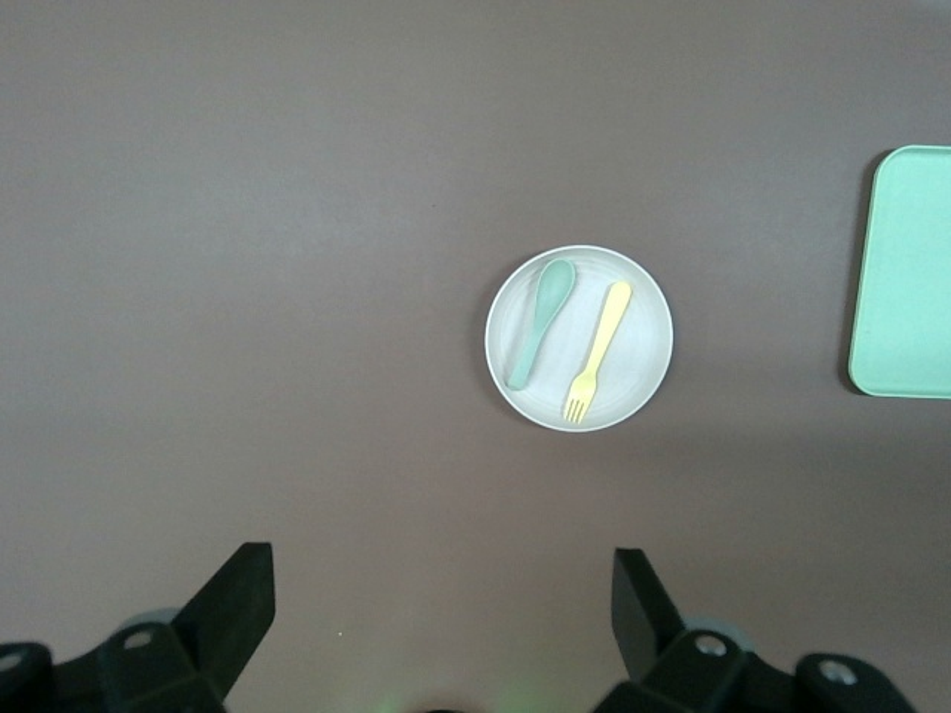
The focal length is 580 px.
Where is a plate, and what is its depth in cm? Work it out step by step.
Position in the image: (635, 363)
Endpoints: (485, 338), (672, 338)
Apparent size = 672 - 485 = 187 px
True size: about 20.3 cm
Depth = focal length * true size / apparent size = 580 * 20.3 / 187 = 63.0 cm
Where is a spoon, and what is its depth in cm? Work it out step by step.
Position in the image: (556, 281)
Endpoints: (507, 383), (566, 260)
Apparent size = sqrt((566 - 507)^2 + (383 - 260)^2) = 136 px
True size: about 14.6 cm
Depth = focal length * true size / apparent size = 580 * 14.6 / 136 = 62.3 cm
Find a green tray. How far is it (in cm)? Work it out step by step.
Position in the image: (902, 311)
Endpoints: (899, 149), (899, 395)
Apparent size = 395 - 149 = 246 px
True size: about 26.5 cm
Depth = focal length * true size / apparent size = 580 * 26.5 / 246 = 62.5 cm
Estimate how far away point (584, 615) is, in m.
0.679
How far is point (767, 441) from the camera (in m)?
0.649
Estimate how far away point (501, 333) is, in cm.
62.9
